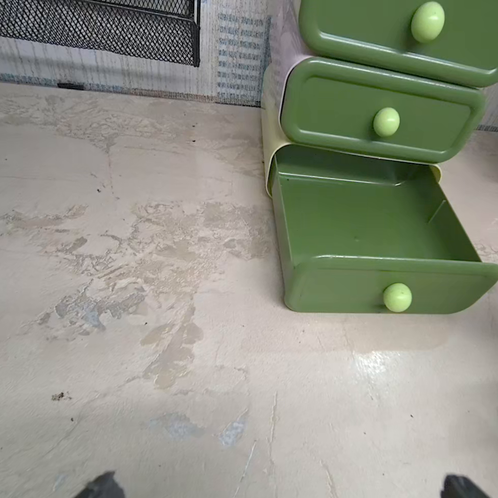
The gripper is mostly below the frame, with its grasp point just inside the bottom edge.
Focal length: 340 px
Q: Looking down the gripper's axis, how far ahead of the tips is the round light-green knob at 422,22? Answer in cm. Number only.
A: 25.2
Q: Looking at the image, does the round light-green knob at 422,22 sit to the right of the end effector?
A: yes
